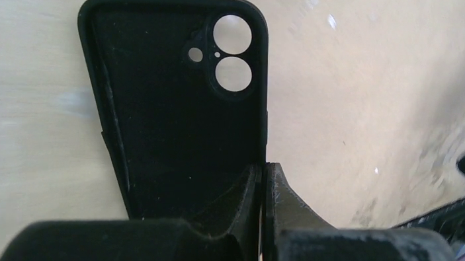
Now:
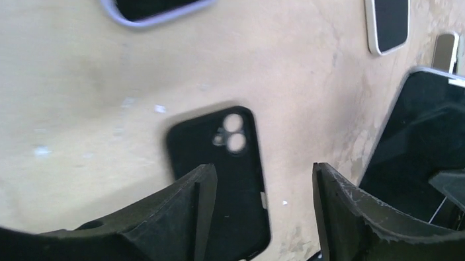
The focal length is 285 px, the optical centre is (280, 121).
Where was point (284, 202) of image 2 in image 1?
[376, 170]
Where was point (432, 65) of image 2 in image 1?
out of view
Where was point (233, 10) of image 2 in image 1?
out of view
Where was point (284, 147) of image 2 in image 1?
[399, 112]
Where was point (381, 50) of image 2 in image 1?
out of view
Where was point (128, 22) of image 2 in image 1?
out of view
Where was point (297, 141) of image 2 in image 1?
[411, 112]
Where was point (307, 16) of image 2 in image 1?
out of view
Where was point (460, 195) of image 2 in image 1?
out of view
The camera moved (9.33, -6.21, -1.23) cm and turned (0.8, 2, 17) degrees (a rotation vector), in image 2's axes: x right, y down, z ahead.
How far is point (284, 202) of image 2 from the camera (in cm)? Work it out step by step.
Same point in image 1: (376, 170)
Lens distortion: small
With the camera's turn undone = (376, 170) rotated by (-0.8, -2, -17) degrees = (376, 145)
Disparity in x = 376 - 284 = 92 px
Pixels from centre = 376 - 280 = 96 px
Depth = (focal length · move right - pixels from centre · move ahead) / disparity = (285 · 9.33 - 96 · (-1.23)) / 92 = (2659.05 - (-118.08)) / 92 = 2777.13 / 92 = 30.2 cm
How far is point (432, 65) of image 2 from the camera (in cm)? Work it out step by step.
Same point in image 1: out of view, so can't triangulate
Depth ≈ 44.8 cm
